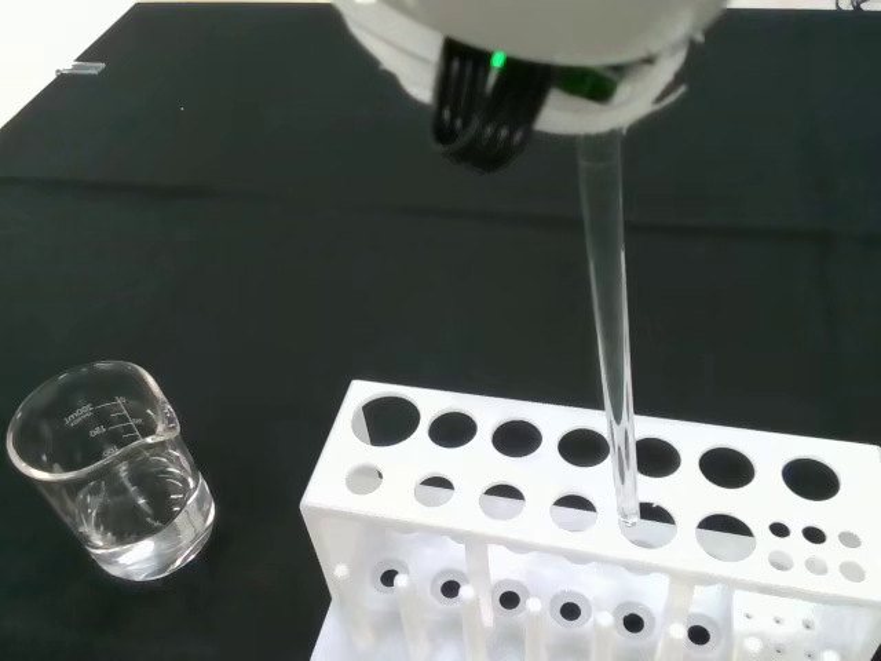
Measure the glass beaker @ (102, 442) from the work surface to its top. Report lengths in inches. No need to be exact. I'd say 4 inches.
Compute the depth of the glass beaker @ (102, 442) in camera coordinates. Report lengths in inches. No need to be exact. 17 inches from the camera.
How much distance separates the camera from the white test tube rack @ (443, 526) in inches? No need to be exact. 13 inches.
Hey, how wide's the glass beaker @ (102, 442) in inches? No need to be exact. It's about 3 inches across.
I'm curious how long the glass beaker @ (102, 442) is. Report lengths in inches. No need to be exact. 4 inches or so.
